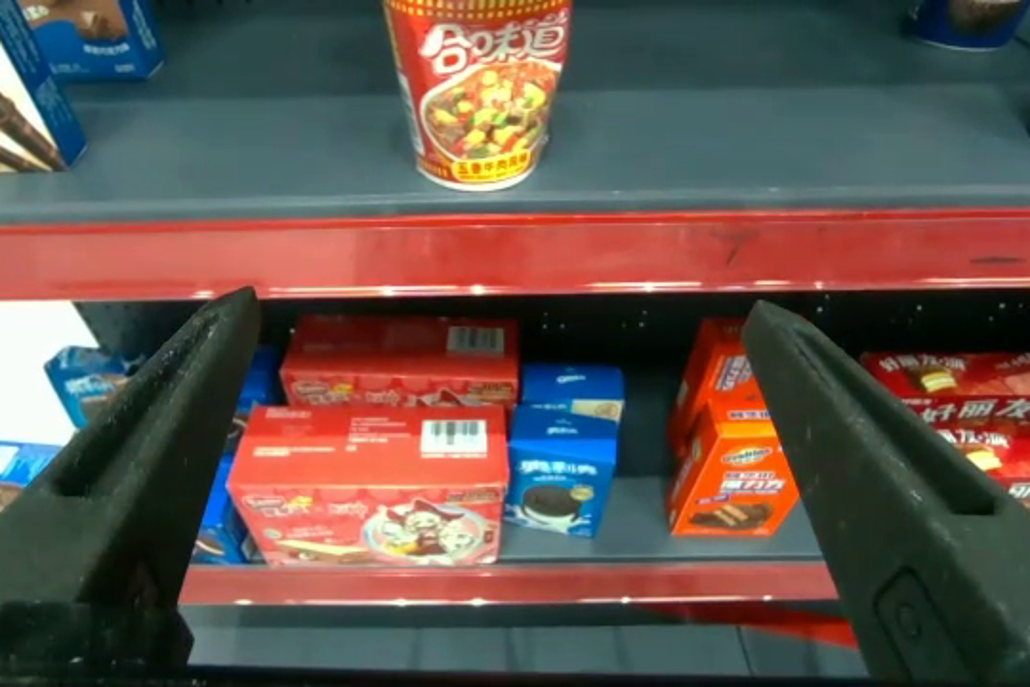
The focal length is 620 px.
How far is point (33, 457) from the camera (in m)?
0.642
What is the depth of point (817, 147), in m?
0.351
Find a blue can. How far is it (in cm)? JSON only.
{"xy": [958, 29], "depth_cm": 43.0}
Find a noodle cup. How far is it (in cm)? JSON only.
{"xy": [479, 48], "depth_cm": 26.7}
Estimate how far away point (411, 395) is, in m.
0.606
